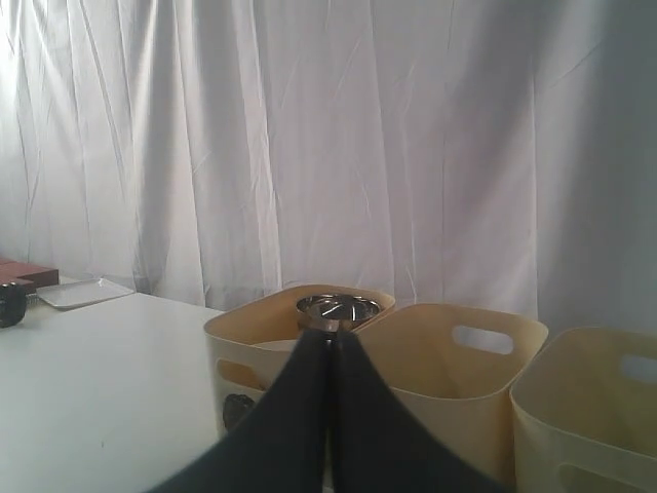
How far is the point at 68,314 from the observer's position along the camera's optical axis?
1160mm

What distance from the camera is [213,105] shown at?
1127 mm

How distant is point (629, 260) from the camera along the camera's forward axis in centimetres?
70.6

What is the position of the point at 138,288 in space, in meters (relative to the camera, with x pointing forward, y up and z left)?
(1.415, -0.174, 0.528)

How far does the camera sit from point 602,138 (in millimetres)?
699

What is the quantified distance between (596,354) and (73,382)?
748 millimetres

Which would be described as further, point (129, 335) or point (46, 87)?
point (46, 87)

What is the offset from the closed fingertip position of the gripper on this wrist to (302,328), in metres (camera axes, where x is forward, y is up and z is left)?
(0.553, -0.105, 0.033)

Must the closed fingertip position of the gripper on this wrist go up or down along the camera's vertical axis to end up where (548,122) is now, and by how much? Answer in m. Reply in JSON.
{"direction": "up", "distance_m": 0.181}

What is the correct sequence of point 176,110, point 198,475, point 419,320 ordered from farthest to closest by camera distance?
point 176,110
point 419,320
point 198,475

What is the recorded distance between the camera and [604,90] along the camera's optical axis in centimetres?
68.7

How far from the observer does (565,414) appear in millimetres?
520

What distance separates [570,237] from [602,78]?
0.23m

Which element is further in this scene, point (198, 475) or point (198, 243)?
point (198, 243)

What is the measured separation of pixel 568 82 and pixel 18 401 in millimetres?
914

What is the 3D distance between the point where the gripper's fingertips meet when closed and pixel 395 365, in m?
0.53

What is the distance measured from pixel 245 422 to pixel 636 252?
75.8 centimetres

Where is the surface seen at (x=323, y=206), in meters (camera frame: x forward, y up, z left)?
(1.008, 0.037, 0.008)

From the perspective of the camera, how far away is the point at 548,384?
49.7 centimetres

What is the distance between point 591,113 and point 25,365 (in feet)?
3.24

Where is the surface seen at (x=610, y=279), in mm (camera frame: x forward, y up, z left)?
(726, -77, -402)

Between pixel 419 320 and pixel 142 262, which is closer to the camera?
pixel 419 320

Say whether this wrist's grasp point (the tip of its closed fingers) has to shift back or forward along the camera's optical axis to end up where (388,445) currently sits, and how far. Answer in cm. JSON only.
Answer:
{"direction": "back", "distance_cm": 4.9}

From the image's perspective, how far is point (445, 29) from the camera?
0.80 metres

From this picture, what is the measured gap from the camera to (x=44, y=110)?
5.079 ft

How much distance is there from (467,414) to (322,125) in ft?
2.21

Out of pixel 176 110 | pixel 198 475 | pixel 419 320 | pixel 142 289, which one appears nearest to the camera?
pixel 198 475
